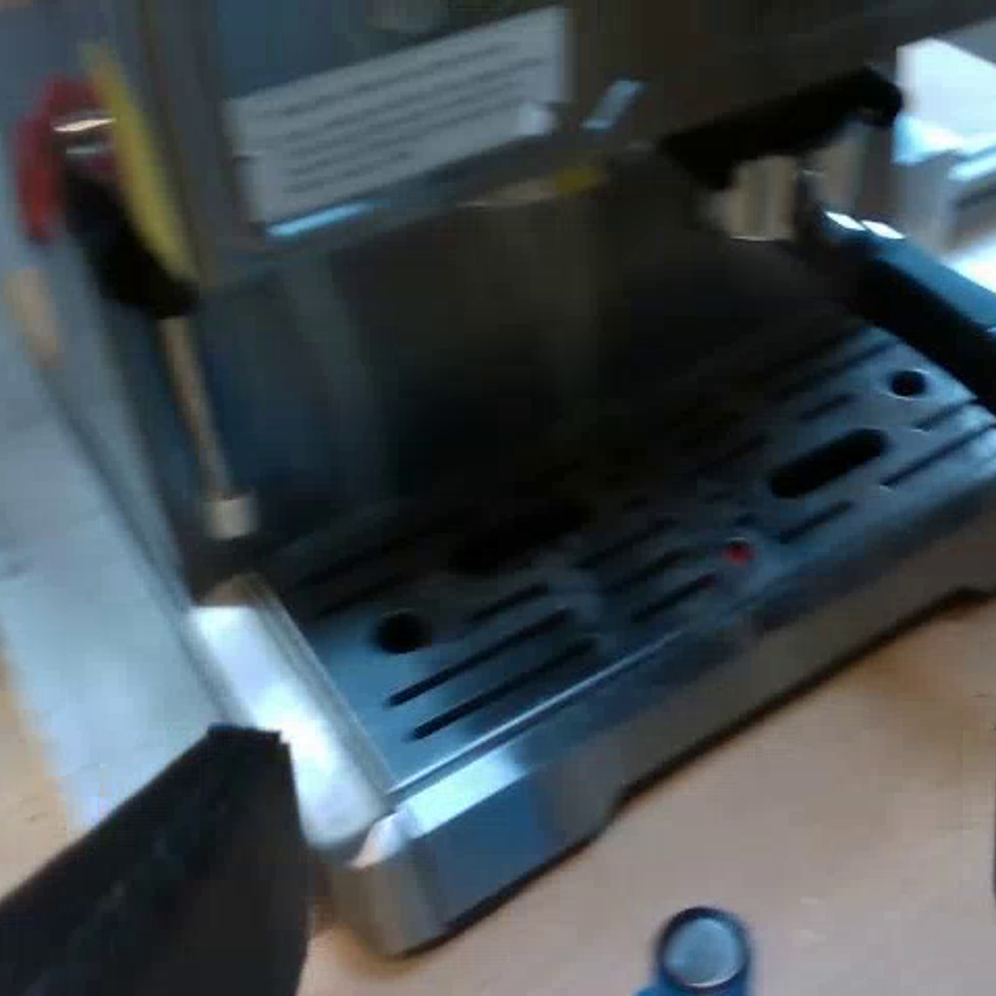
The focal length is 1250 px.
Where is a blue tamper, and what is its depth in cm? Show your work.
Position in the image: (702, 951)
Opposite edges: (654, 951), (752, 951)
Span in pixels = 752 - 654 = 98 px
Physical span ≈ 2.8 cm
Depth = focal length · physical span / span in pixels = 1250 · 2.8 / 98 = 35.7 cm
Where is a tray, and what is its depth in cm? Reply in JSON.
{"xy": [557, 696], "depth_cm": 38.7}
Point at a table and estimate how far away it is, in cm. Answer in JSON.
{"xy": [909, 727], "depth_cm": 44.5}
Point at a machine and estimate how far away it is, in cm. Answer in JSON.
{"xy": [453, 312], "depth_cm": 42.6}
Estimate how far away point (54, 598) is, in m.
0.43
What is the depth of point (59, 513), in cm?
46.7
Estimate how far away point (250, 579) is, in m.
0.43
